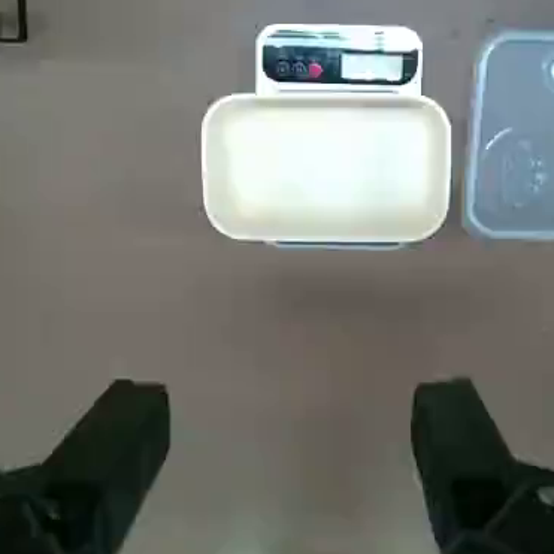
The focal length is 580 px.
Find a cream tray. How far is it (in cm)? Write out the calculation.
Pixel: (327, 166)
Endpoints: (203, 168), (450, 168)
Span in pixels = 450 - 203 = 247 px
Physical span ~ 19.9 cm
Distance from the camera = focal length * physical span / span in pixels = 580 * 19.9 / 247 = 46.7 cm
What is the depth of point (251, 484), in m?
0.628
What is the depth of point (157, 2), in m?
0.530
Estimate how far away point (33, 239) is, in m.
0.582
